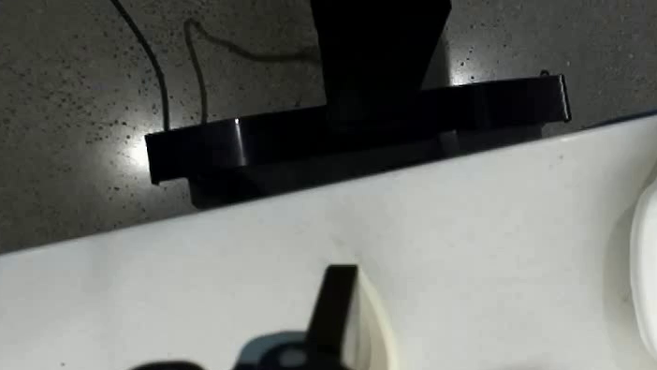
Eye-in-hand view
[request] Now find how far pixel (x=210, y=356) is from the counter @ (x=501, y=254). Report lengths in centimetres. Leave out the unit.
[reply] 10.1
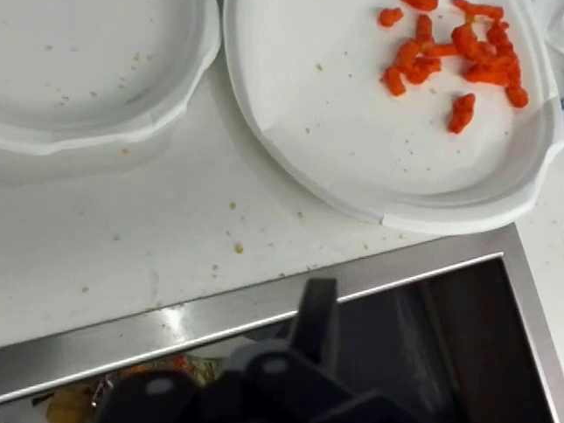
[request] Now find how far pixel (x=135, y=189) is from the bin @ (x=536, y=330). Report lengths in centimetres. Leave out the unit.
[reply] 22.5
